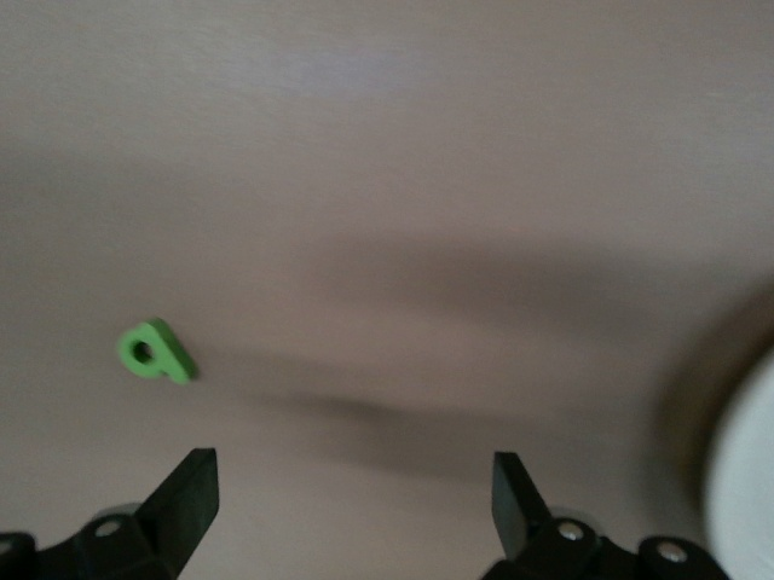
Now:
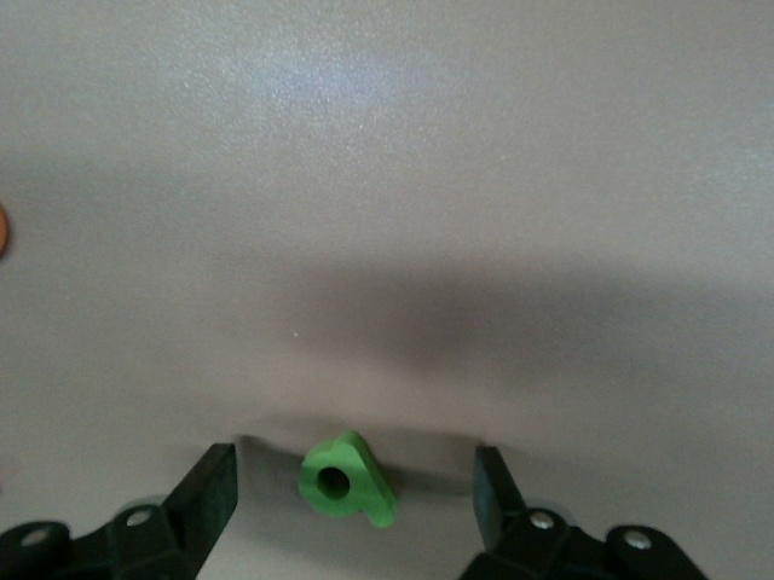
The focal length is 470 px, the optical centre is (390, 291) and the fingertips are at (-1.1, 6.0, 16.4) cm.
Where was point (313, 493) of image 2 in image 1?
[128, 358]
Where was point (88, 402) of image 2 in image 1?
out of view
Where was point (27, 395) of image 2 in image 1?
out of view
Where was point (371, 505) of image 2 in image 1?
[173, 369]
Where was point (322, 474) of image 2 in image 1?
[135, 346]
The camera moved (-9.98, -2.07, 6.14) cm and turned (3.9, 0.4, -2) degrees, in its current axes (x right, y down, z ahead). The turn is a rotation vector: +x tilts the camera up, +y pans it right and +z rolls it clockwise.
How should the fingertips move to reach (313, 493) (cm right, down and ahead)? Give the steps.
In image 1: (128, 358)
Lens distortion: small
Without the rotation = (128, 358) rotated by (-3.9, -0.4, 2) degrees = (118, 382)
Shift in x = 118 - 313 = -195 px
Pixels from centre = 118 - 390 = -272 px
Depth = (focal length * move right - pixels from centre * move ahead) / shift = (470 * (-9.98) - (-272) * 6.14) / (-195) = (-4690.6 - (-1670.08)) / (-195) = -3020.52 / (-195) = 15.5 cm
Right of the camera = (x - centre x) * depth / focal length = (313 - 390) * 15.5 / 470 = -2.5 cm
Down from the camera = (y - centre y) * depth / focal length = (493 - 291) * 15.5 / 470 = 6.7 cm
Offset = (right, down, depth) - fingertips = (-2.5, 6.7, 15.5) - (-1.1, 6.0, 16.4) = (-1.4, 0.7, -0.9) cm
Between the fingers? yes
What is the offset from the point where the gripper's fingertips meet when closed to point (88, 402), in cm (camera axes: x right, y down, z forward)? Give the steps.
In image 1: out of view, so can't triangulate
Depth by eye ≈ 15.8 cm
Right of the camera ≈ -10.3 cm
Down from the camera ≈ 3.8 cm
Offset = (right, down, depth) - fingertips = (-10.3, 3.8, 15.8) - (-1.1, 6.0, 16.4) = (-9.2, -2.2, -0.6) cm
Between the fingers? no
